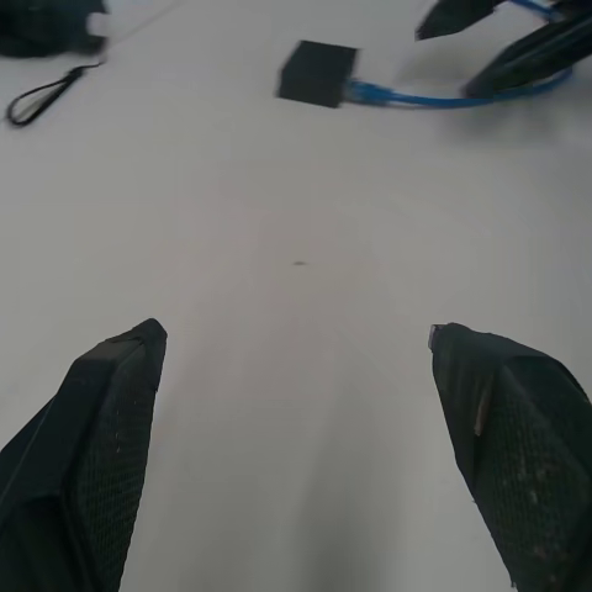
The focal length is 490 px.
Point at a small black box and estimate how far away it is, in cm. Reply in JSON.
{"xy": [318, 70], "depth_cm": 33.0}
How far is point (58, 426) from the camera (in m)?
0.064
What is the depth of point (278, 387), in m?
0.188
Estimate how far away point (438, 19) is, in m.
0.310
